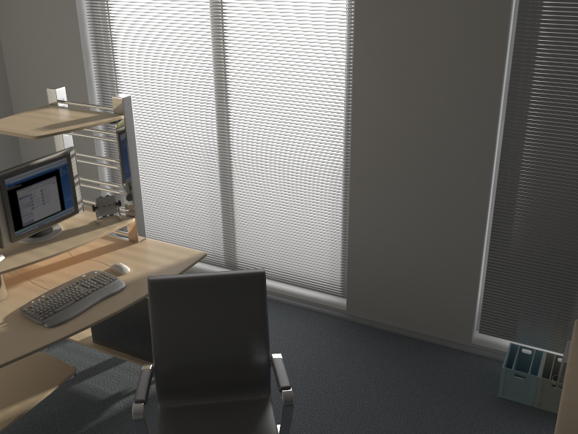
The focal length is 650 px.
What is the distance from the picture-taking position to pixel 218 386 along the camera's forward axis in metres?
2.76

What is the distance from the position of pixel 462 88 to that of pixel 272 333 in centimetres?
187

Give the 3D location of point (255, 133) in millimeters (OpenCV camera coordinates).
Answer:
(-215, -535, 4120)

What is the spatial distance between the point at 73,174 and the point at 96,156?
8.1 inches

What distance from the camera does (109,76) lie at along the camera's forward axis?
4609 millimetres

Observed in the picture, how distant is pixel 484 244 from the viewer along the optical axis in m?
3.71

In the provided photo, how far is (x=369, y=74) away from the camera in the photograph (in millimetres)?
3558

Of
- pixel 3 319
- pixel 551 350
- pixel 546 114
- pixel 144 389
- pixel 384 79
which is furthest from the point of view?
pixel 551 350

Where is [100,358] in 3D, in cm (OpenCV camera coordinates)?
(-113, 84, 388)

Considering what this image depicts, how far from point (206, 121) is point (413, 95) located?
4.71ft

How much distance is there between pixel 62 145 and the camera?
11.9ft

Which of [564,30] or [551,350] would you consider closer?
[564,30]

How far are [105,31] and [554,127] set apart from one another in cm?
291

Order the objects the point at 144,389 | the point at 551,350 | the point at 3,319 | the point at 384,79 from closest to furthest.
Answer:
the point at 144,389 → the point at 3,319 → the point at 384,79 → the point at 551,350

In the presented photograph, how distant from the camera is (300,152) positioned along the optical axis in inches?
158

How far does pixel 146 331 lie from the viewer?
354 centimetres

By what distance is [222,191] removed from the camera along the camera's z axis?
14.5ft

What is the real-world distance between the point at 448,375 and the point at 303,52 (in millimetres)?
2028

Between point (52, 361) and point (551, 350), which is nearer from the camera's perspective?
point (52, 361)

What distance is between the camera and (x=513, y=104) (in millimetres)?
3341

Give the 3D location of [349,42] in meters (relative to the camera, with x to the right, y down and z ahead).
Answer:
(0.34, -0.98, 3.60)

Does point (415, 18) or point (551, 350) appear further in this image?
point (551, 350)

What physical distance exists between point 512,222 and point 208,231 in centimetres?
208
